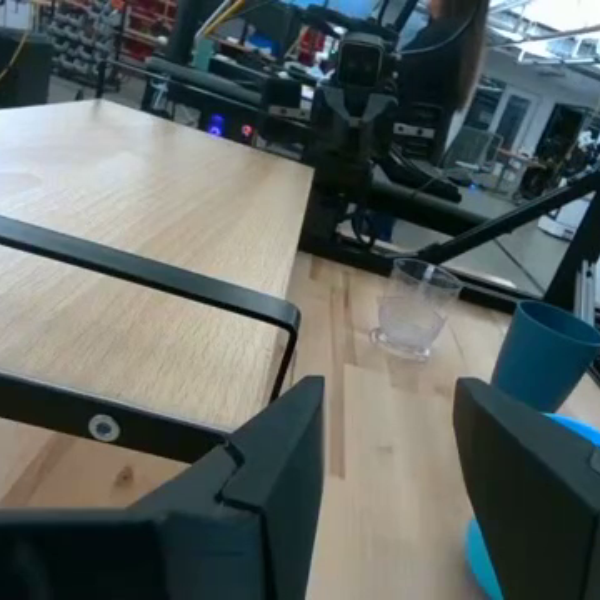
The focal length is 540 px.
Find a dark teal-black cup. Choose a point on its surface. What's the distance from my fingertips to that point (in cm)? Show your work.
Where the fingertips would meet: at (393, 400), depth ≈ 11.0 cm
Dark teal-black cup: at (549, 354), depth ≈ 48.1 cm
Forward = object depth - fingertip depth = 48.1 - 11.0 = 37.1 cm
Right of the fingertips ≈ 17.4 cm
Down from the fingertips ≈ 2.4 cm
Straight-line distance = sqrt(forward^2 + right^2 + down^2) = sqrt(37.1^2 + 17.4^2 + 2.4^2) = 41.0 cm
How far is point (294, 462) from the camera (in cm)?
7.3
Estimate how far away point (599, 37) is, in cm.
387.2
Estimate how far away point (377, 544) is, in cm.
31.4
